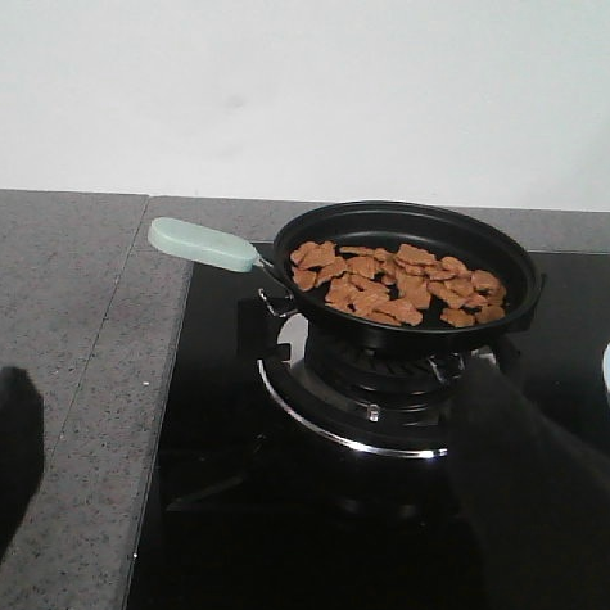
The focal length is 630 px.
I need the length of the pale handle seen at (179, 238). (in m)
0.064 m
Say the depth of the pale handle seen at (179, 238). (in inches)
13.9 in
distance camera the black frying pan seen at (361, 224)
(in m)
0.470 m
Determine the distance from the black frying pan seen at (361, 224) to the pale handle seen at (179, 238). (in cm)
17.0 cm
